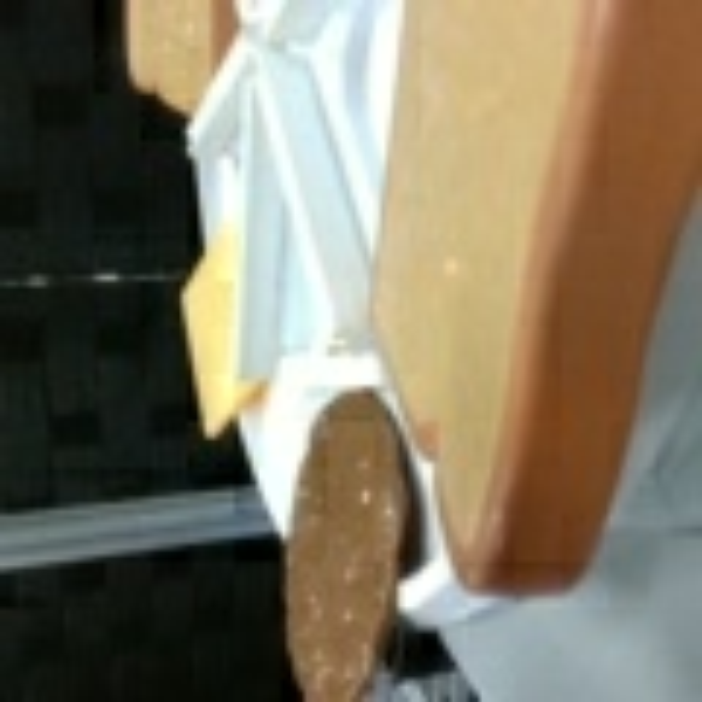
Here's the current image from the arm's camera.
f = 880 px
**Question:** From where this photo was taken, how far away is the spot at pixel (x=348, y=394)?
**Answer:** Around 0.208 m.

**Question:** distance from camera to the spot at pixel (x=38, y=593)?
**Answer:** Around 0.761 m.

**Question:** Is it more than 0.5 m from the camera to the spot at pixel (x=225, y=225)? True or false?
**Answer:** False.

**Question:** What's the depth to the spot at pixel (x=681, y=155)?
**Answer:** Around 0.075 m.

